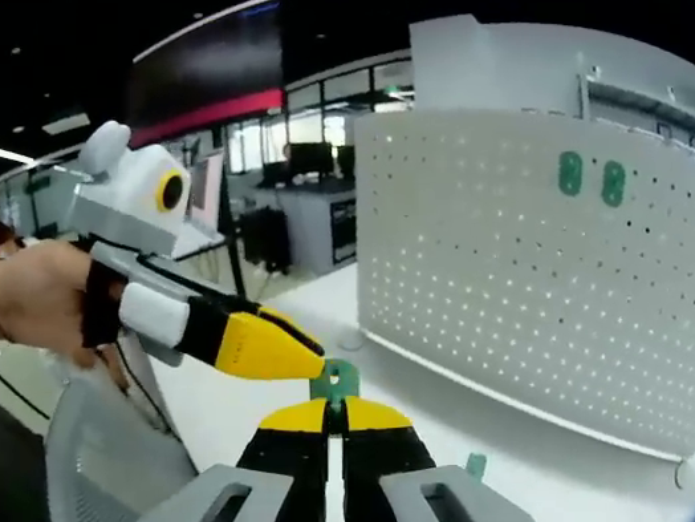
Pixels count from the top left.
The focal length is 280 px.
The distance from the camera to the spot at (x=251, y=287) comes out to 244cm.
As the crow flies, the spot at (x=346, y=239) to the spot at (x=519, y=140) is 254cm.
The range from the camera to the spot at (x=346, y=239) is 277cm.
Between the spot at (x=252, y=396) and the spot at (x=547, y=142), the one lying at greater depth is the spot at (x=252, y=396).
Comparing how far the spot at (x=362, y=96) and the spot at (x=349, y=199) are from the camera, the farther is the spot at (x=362, y=96).
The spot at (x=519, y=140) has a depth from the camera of 24cm.
